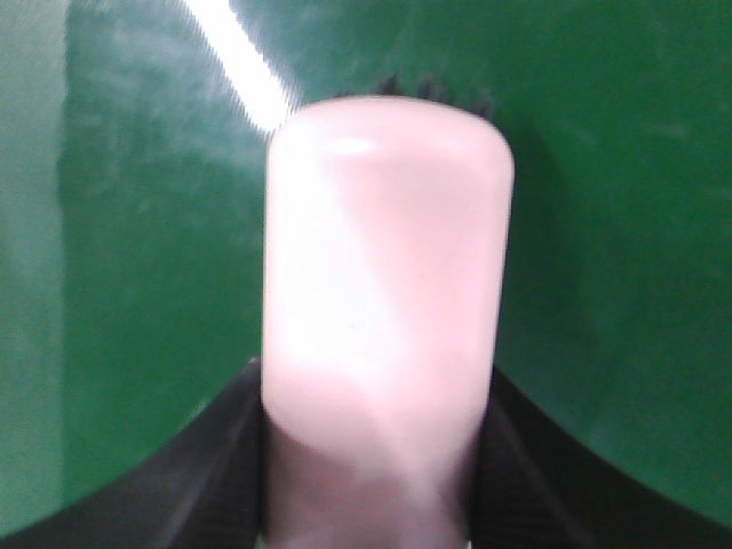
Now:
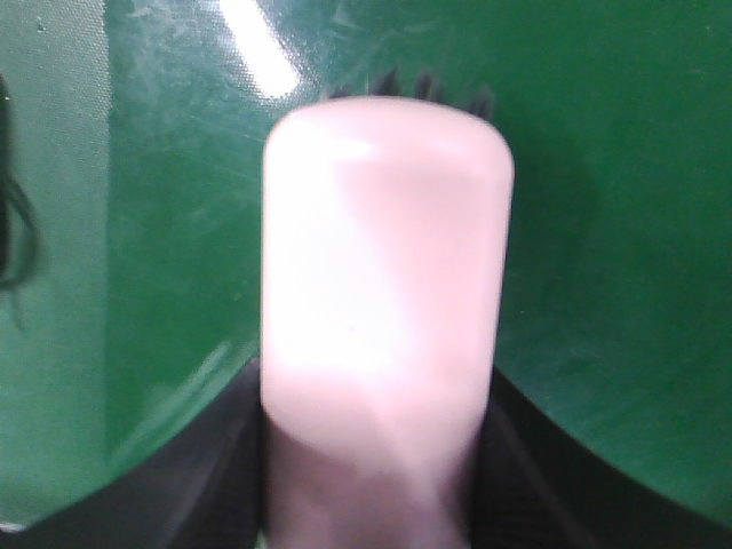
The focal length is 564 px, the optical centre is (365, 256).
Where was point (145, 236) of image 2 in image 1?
[104, 408]
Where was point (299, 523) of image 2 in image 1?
moved
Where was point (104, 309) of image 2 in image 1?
[58, 480]
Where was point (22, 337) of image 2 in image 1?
out of view
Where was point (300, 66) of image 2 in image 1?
hidden
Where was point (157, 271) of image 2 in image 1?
[116, 445]
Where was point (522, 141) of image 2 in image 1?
[520, 330]
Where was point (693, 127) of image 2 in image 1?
[710, 325]
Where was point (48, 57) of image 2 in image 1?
out of view
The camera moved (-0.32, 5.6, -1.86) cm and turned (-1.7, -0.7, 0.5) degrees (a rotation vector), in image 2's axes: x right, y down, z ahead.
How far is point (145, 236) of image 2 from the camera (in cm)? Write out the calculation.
Same point in image 1: (104, 408)
Lens distortion: small
Without the rotation = (104, 408) rotated by (1.7, 0.7, -0.5) degrees = (115, 392)
Parallax in y = 392 - 236 = 156 px
Pixels from centre = 392 - 256 = 136 px
Depth = (focal length * move down - pixels from centre * move ahead) / parallax = (564 * 5.6 - 136 * (-1.86)) / 156 = (3158.4 - (-252.96)) / 156 = 3411.36 / 156 = 21.9 cm
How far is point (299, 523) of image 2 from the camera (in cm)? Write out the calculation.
Same point in image 1: it moved, so can't triangulate
Depth ~ 10.8 cm
